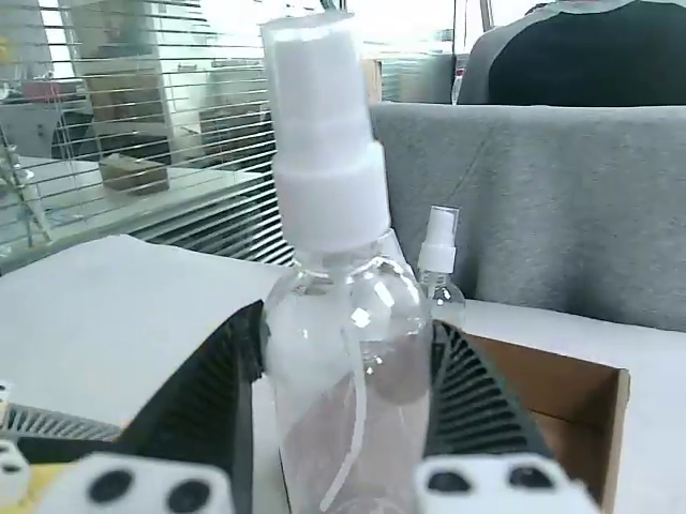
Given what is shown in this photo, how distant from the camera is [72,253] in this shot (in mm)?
763

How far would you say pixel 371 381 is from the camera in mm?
112

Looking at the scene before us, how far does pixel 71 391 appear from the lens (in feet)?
1.36

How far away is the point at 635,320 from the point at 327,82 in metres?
0.46

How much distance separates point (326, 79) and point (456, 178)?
1.334ft

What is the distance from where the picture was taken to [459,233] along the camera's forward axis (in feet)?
1.64

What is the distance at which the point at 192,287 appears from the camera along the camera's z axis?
0.61 meters

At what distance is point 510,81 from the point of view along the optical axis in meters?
0.69

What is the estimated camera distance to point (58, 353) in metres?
0.47

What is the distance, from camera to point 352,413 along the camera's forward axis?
4.63 inches

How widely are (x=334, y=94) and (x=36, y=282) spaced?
70.5cm

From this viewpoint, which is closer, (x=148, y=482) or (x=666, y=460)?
(x=148, y=482)

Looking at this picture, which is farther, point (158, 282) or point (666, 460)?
point (158, 282)

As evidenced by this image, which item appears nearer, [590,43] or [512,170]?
[512,170]

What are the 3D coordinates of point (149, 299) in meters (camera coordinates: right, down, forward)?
(-0.243, 0.050, 0.578)

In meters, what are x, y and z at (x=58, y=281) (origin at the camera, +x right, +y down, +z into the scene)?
(-0.396, 0.032, 0.652)

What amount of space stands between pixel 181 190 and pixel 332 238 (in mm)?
938
